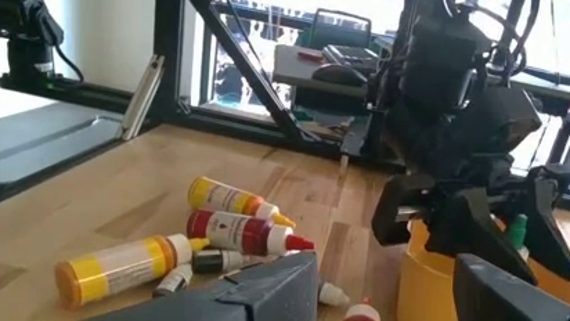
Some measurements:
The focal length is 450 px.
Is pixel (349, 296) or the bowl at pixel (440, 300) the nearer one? bowl at pixel (440, 300)
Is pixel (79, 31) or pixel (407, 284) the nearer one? pixel (407, 284)
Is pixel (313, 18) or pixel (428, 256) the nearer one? pixel (428, 256)
